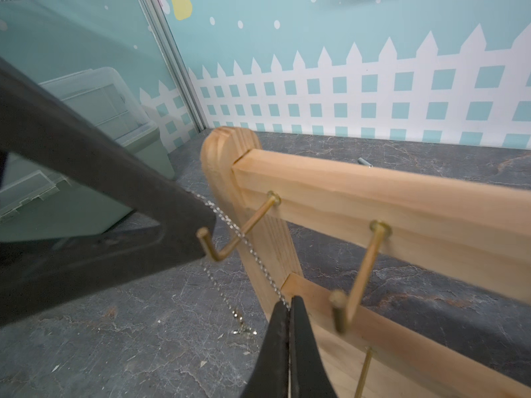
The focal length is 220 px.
**to reach the wooden stand at (512, 241) the gripper should move how much each direction in its frame**
Right: 5.0 cm; up: 5.6 cm; back: 2.2 cm.

